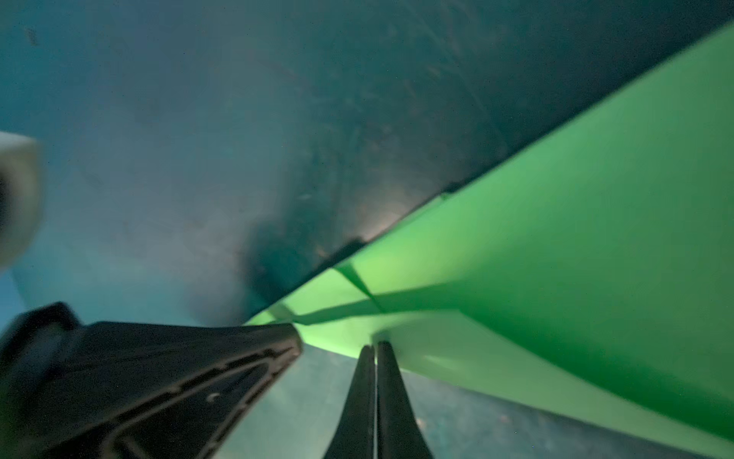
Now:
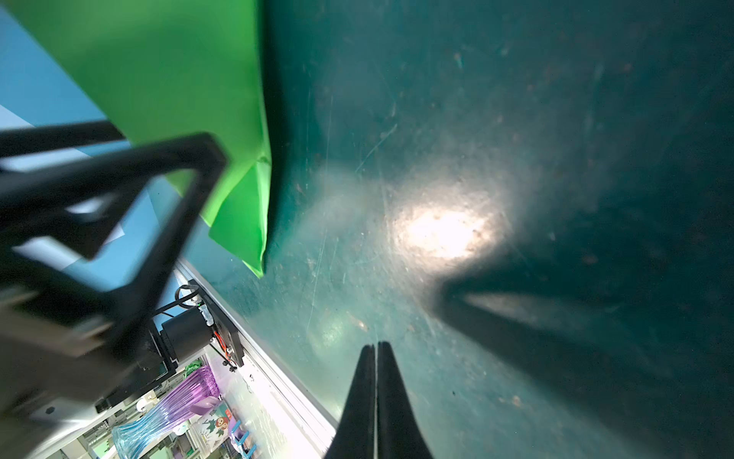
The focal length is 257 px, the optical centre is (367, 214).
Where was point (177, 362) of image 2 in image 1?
out of view
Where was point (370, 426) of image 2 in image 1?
on the gripper
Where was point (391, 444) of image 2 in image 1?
on the gripper
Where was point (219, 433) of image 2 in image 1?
out of view
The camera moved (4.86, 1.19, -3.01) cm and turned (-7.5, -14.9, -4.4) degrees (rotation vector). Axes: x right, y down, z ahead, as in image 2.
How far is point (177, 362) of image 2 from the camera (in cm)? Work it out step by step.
Match in image 1: out of view, so can't triangulate
Estimated depth ≈ 37.4 cm
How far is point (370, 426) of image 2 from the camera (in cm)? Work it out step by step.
Match in image 1: it moves with the camera, so can't triangulate
Estimated depth ≈ 6.2 cm
